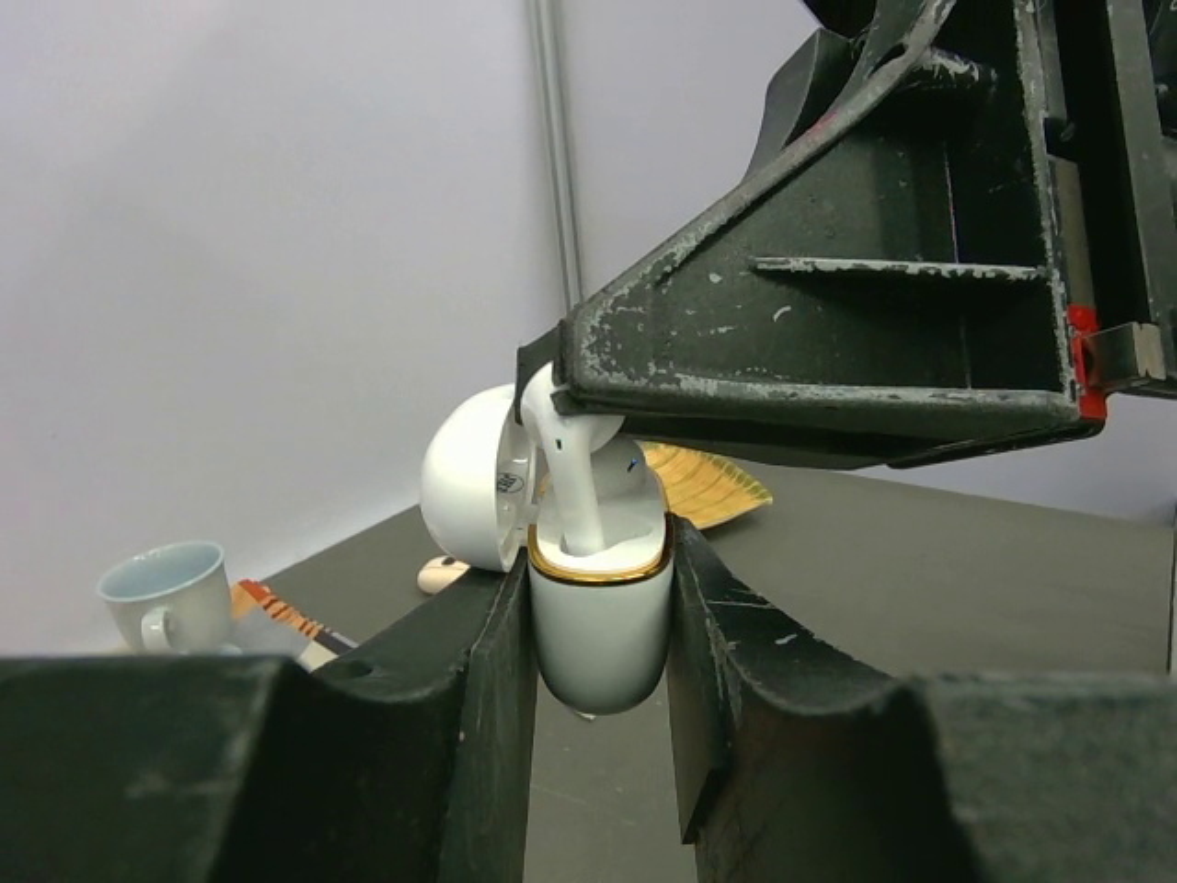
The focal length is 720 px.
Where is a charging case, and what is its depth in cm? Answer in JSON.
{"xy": [598, 606], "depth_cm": 10.3}
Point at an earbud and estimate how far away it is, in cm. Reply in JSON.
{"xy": [571, 440], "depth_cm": 10.6}
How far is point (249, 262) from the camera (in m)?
0.69
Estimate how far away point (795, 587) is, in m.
0.61
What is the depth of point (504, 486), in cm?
11.8
